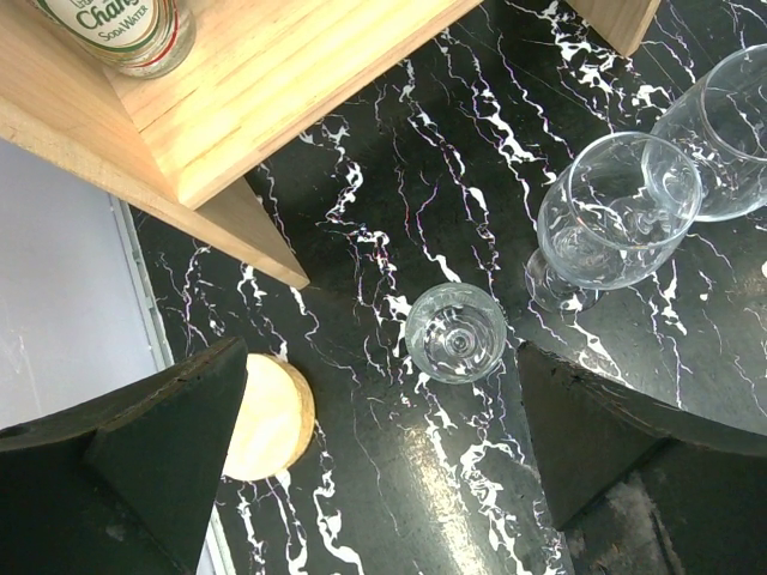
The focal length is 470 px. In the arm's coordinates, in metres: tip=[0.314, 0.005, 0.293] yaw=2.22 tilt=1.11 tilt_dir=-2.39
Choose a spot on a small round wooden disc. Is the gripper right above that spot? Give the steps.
Small round wooden disc: pixel (276, 418)
Spot straight below the gripper: (444, 384)
Gap right in the image ≈ -0.142 m
Gap up in the image ≈ -0.030 m
Image right, in the arm's axes = (cos(yaw), sin(yaw)) = (cos(2.22), sin(2.22)) = (-0.605, 0.797)
Image up, in the arm's axes = (-sin(yaw), cos(yaw)) = (-0.797, -0.605)
Move = gap right * image right + gap up * image up = -0.142 * (-0.605, 0.797) + (-0.030) * (-0.797, -0.605) = (0.110, -0.095) m
Goal = tip + move = (0.314, 0.005) + (0.110, -0.095) = (0.424, -0.090) m
Distance to move = sqrt(0.110^2 + (-0.095)^2) = 0.145 m
Lined up (within 0.02 m)? 0.145 >= 0.02, so no
